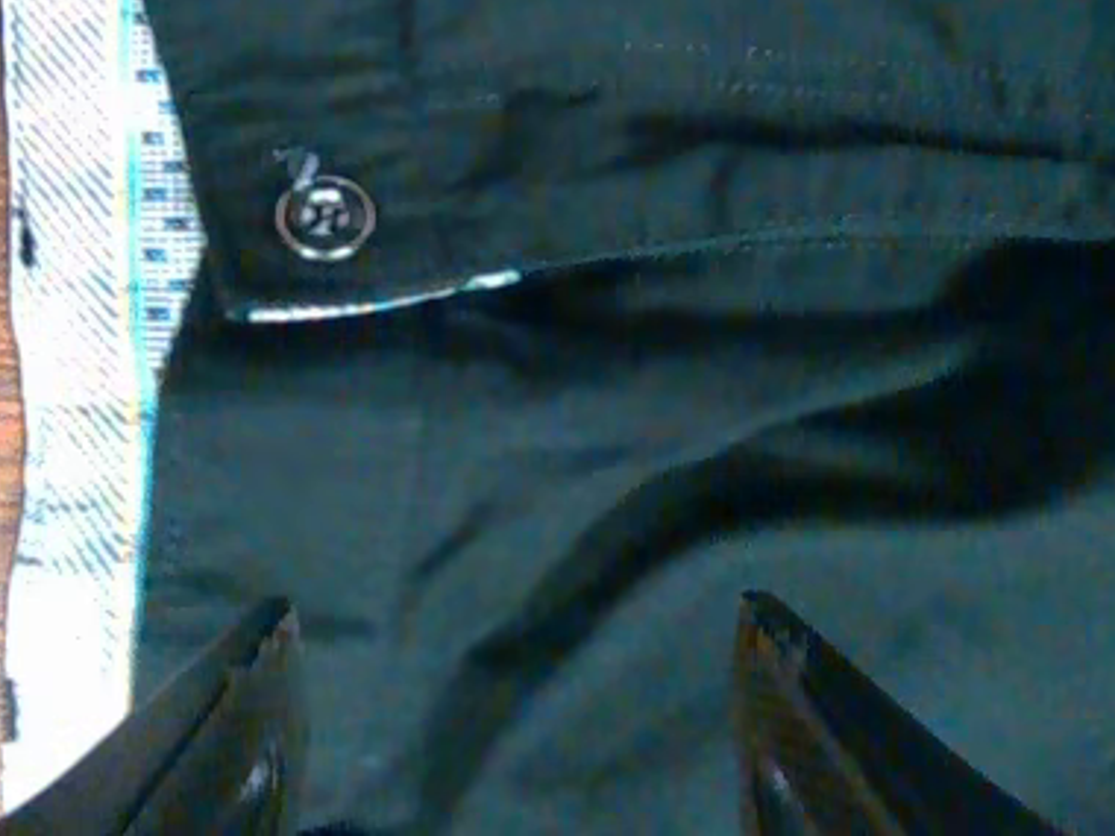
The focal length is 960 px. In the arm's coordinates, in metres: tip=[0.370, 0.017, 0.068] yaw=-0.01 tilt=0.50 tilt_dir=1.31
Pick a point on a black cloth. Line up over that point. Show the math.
Black cloth: at (916, 92)
Spot straight below the gripper: (462, 507)
Gap right in the picture ≈ 0.091 m
Gap up in the picture ≈ 0.082 m
Picture right, in the arm's axes = (cos(yaw), sin(yaw)) = (cos(-0.01), sin(-0.01)) = (1.000, -0.010)
Picture up, in the arm's axes = (-sin(yaw), cos(yaw)) = (0.010, 1.000)
Move = gap right × picture right + gap up × picture up = 0.091 × (1.000, -0.010) + 0.082 × (0.010, 1.000) = (0.092, 0.081) m
Target = tip + move = (0.370, 0.017) + (0.092, 0.081) = (0.462, 0.098) m
Length of the move = √(0.092² + 0.081²) = 0.123 m
Lined up before the move (within 0.02 m)? 0.123 ≥ 0.02, so no
